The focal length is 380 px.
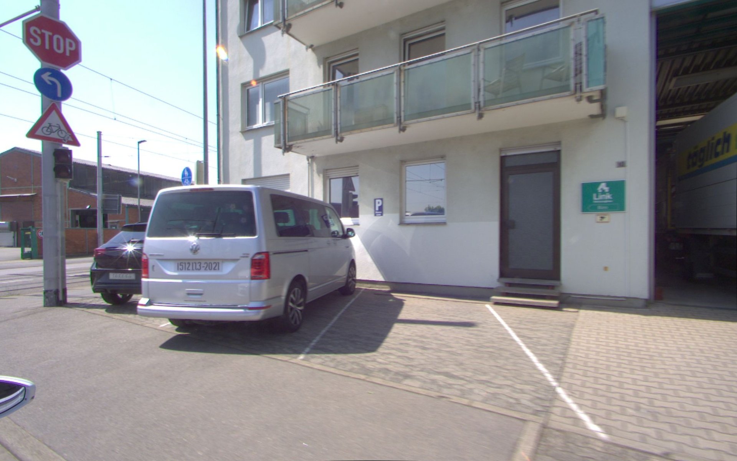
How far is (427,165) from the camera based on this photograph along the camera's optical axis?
8.55 meters

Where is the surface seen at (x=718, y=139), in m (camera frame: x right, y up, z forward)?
(6.98, 1.88, 7.53)

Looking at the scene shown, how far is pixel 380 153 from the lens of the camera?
347 inches

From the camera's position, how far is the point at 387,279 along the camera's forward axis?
872 centimetres

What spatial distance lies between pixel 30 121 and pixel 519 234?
913 cm

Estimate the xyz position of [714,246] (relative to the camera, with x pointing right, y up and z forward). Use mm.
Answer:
(7292, -183, 7950)

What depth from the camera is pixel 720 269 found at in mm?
8843

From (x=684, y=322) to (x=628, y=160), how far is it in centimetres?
258

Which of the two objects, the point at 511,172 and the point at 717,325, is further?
the point at 511,172

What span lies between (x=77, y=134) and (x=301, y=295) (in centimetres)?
585

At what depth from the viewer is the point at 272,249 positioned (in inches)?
179

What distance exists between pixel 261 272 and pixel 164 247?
50.5 inches

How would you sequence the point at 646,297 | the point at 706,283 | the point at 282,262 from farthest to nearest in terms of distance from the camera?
the point at 706,283 > the point at 646,297 > the point at 282,262

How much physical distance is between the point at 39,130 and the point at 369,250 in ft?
22.2

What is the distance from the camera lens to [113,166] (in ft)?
137

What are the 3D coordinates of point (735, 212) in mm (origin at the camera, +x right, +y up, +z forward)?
(6660, 438, 6846)

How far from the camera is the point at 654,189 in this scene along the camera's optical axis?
639cm

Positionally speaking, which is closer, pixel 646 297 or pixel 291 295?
pixel 291 295

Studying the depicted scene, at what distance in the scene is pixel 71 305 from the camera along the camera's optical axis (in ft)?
22.5

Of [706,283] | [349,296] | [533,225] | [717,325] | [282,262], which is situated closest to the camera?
[282,262]

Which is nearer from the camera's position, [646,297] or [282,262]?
[282,262]

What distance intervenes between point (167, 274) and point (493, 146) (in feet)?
20.0

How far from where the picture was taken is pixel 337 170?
957 centimetres
